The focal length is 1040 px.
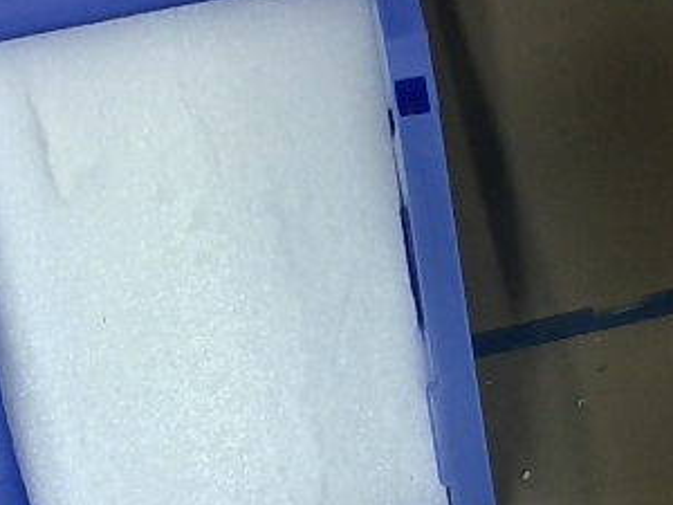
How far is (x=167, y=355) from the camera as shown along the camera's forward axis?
0.402m

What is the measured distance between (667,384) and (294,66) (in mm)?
194

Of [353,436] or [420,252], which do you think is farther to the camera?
[353,436]

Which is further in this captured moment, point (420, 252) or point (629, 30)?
point (629, 30)

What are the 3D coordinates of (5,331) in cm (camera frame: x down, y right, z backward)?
(3.1, -13.1, -40.4)

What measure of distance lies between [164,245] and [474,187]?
0.125 meters

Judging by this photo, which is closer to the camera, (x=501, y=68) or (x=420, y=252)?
(x=420, y=252)

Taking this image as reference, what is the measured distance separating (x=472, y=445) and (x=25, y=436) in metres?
0.198

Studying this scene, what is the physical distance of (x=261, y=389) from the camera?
401 millimetres

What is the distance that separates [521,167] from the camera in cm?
41.9

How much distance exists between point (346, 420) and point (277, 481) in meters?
0.036

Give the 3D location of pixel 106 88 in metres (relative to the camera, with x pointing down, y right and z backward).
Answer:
(-0.063, -0.088, -0.399)

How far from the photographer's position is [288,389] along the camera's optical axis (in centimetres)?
40.1

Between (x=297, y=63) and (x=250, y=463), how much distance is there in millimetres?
154

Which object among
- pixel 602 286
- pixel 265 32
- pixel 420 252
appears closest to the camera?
pixel 420 252

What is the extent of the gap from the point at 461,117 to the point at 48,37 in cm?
16.3

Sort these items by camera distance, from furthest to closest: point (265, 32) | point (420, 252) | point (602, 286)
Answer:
point (602, 286) → point (265, 32) → point (420, 252)

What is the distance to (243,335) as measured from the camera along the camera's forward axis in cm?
40.1

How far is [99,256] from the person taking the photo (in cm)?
40.2

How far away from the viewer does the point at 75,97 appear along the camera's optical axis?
400 millimetres

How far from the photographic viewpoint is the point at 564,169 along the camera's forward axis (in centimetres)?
41.8

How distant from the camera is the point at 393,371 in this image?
39.8 cm

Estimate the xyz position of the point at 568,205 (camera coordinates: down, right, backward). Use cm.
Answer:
(-1.8, 9.2, -41.9)
